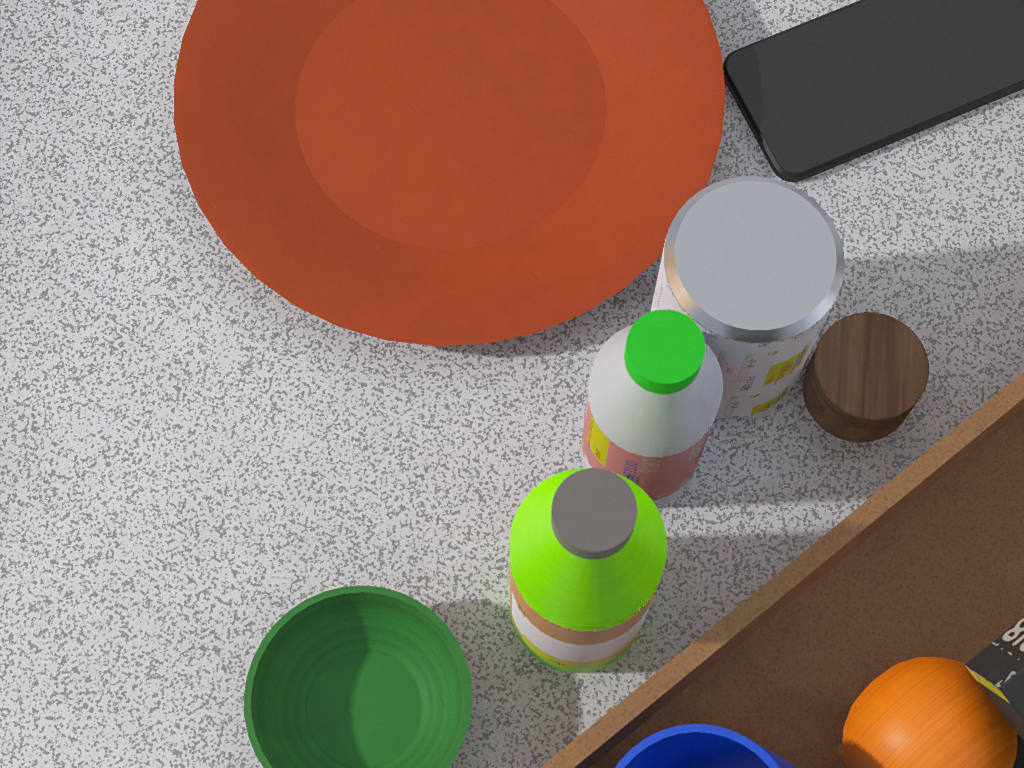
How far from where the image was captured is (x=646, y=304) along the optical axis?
0.805m

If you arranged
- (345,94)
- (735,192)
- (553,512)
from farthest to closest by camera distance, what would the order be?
(345,94)
(735,192)
(553,512)

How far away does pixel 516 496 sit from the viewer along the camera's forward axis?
77.5 cm

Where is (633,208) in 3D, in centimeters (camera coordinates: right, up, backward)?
(5.7, 8.3, -80.5)

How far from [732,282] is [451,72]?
0.222 m

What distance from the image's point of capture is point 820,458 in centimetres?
78.1

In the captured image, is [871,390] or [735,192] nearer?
[735,192]

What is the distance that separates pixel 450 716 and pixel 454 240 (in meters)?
0.227

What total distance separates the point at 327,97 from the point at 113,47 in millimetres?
112

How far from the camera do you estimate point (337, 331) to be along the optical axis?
80.1 cm

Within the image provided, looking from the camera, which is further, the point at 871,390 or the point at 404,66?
the point at 404,66

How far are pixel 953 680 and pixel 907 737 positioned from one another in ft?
0.102

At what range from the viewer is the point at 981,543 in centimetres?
76.5

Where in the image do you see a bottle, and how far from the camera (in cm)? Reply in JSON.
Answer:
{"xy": [584, 568], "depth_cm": 61.3}

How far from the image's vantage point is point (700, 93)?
81.8cm

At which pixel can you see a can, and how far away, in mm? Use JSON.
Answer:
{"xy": [752, 283], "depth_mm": 690}

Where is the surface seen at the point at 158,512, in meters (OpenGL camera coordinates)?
(-0.160, -0.058, -0.773)

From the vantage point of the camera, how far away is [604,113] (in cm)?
83.3

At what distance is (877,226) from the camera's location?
0.818 metres
